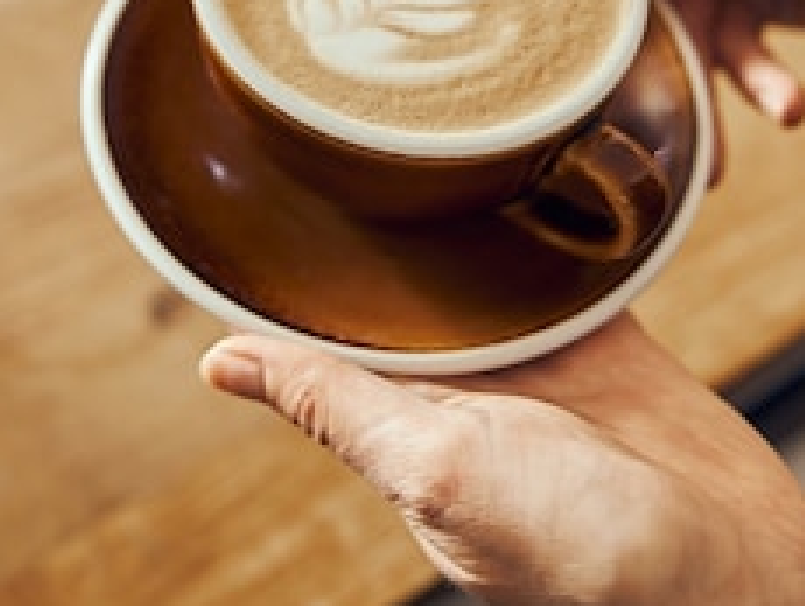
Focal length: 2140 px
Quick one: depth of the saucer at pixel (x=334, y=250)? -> Approximately 50.8 centimetres.
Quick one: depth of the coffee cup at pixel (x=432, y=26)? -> Approximately 50.2 centimetres.
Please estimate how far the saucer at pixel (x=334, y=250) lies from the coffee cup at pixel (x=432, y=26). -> Approximately 5.8 centimetres.
